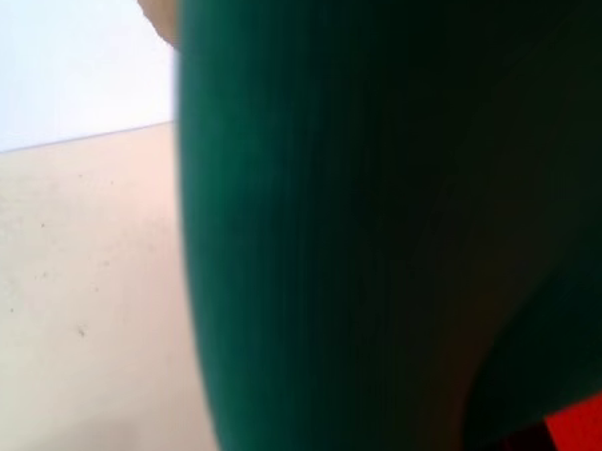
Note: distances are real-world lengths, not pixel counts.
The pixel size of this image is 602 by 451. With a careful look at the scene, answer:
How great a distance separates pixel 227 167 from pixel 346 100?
22 millimetres

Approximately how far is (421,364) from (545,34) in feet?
0.134

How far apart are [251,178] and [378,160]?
0.070ft

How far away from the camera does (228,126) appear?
3.06 inches

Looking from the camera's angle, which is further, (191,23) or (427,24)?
(191,23)

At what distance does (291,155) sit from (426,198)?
0.059 ft

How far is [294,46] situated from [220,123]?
1.7 centimetres

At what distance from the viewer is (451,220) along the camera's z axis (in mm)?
60

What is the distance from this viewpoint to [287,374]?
0.182 feet

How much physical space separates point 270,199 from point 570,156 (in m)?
0.039

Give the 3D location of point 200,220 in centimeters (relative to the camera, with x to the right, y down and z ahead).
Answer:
(-1.5, -0.1, 7.9)

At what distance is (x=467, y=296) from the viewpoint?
6.8 centimetres

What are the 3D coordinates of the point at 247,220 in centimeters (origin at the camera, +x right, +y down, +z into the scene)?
(-0.7, -0.1, 6.8)

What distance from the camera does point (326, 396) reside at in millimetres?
56

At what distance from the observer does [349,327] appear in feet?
0.182

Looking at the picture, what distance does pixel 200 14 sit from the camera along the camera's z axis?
3.26 inches

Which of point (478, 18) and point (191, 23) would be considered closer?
point (478, 18)

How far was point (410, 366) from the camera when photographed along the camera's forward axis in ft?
0.202

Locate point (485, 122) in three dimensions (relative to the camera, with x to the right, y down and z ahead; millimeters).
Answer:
(20, -11, 57)

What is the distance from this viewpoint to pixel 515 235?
6.9 cm
